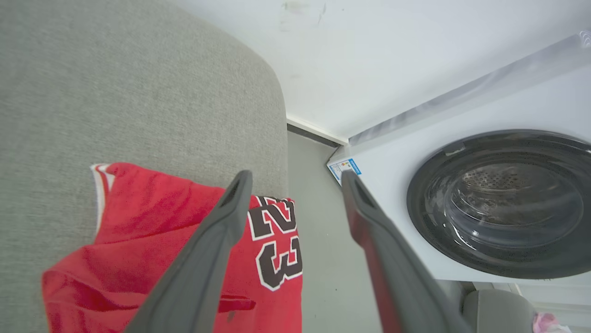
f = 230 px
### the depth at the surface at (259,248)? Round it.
~9 inches

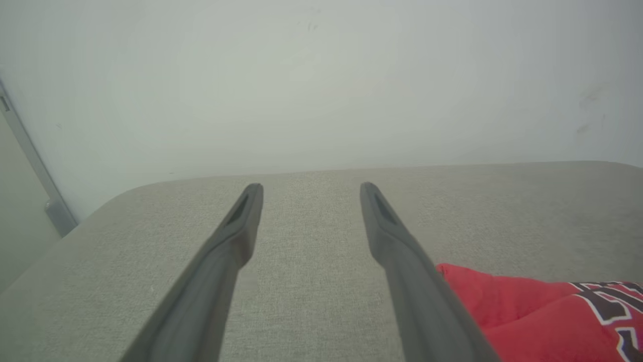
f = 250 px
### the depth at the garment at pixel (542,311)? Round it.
~8 inches

